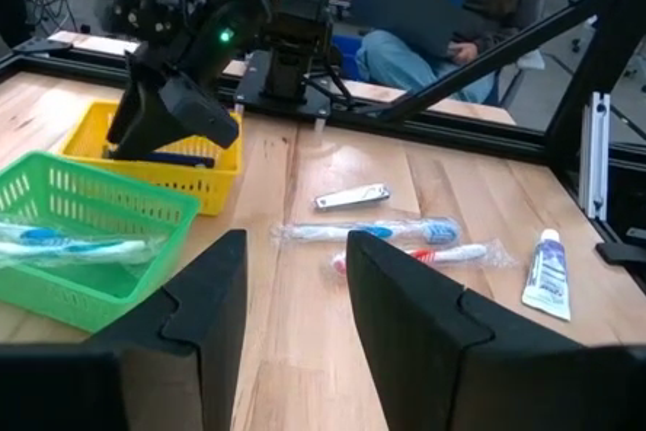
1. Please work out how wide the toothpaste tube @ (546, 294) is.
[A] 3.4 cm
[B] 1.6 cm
A
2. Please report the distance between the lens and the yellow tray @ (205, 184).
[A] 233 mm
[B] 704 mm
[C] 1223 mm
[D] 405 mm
D
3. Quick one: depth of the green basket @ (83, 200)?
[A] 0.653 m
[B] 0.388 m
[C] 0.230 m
B
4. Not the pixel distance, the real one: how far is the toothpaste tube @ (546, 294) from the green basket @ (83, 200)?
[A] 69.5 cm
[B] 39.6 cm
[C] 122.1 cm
B
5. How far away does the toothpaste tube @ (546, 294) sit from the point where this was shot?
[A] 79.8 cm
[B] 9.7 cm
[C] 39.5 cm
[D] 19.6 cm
C
